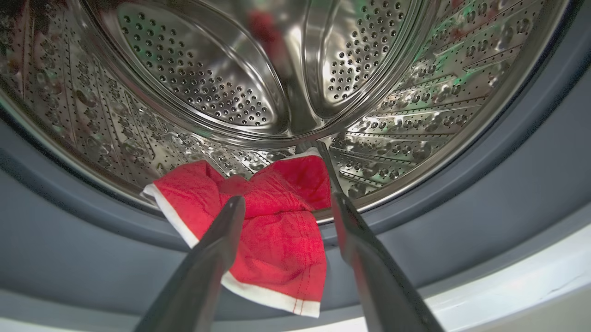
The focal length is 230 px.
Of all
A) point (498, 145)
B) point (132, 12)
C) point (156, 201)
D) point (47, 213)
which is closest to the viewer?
point (47, 213)

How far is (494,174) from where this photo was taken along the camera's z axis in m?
0.147

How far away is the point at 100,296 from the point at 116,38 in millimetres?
291

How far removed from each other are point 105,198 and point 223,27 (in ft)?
0.858

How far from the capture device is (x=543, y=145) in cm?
12.0

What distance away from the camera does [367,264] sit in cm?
6.6

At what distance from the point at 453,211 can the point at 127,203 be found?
24.9cm

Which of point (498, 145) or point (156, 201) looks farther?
point (156, 201)

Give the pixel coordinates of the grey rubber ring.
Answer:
(69, 257)

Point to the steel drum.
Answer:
[208, 91]

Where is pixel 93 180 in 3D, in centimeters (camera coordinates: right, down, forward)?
(-14.4, 1.4, 15.8)

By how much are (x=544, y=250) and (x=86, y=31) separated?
1.433 feet

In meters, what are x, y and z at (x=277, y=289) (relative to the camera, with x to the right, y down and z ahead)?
(-0.012, 0.095, 0.166)

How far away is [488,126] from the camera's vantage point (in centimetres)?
15.6

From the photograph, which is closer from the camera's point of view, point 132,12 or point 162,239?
point 162,239

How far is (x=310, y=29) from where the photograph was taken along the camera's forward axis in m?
0.318

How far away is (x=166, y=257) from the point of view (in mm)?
167

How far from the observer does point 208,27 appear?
30.6cm

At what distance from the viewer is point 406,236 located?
18.4cm
